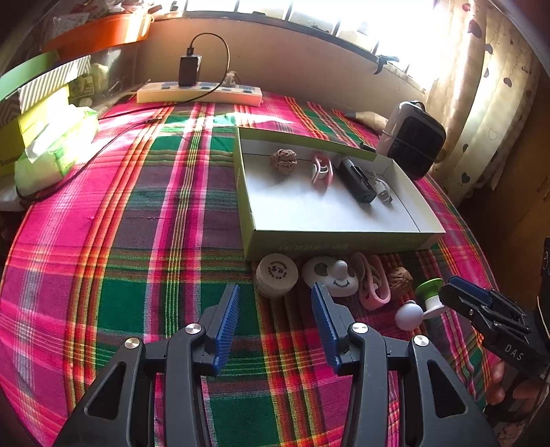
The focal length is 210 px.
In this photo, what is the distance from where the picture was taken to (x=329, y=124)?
0.404 m

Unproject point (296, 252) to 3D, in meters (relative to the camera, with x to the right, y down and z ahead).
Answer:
(0.016, 0.014, 0.156)

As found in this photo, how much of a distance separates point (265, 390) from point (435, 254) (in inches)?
10.41

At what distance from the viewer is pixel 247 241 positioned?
140mm

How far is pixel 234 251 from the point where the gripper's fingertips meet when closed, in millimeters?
46

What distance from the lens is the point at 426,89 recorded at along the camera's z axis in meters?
0.484

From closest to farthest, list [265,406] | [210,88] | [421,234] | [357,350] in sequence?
[357,350], [265,406], [421,234], [210,88]

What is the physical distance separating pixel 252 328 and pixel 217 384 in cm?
4.4

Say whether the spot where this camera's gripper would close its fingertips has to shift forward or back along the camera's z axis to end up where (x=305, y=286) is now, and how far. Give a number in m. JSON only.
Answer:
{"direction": "forward", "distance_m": 0.024}

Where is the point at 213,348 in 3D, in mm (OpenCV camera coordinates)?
(-24, 44, 70)

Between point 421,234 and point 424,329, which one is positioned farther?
point 421,234

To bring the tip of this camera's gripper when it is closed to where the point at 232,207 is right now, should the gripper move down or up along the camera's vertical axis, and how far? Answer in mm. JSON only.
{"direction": "up", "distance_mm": 58}

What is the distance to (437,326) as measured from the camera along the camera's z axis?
158mm

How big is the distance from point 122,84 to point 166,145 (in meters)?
0.382

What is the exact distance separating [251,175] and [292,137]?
0.240 ft

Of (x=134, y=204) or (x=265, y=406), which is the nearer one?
(x=265, y=406)

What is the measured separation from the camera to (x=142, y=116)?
0.850ft

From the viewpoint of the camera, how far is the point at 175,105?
0.305 metres

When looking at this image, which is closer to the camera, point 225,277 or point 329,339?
point 329,339

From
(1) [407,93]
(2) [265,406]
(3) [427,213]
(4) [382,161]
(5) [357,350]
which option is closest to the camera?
(5) [357,350]

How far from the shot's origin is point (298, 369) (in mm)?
115

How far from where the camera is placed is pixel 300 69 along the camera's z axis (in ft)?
1.508

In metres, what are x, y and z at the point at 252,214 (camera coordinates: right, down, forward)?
(-0.015, -0.012, 0.134)

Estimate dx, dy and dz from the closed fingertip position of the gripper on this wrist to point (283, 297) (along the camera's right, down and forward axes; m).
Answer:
(0.006, 0.011, 0.014)

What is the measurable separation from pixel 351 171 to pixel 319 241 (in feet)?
0.448

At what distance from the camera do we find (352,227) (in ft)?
0.679

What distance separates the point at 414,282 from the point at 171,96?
1.584ft
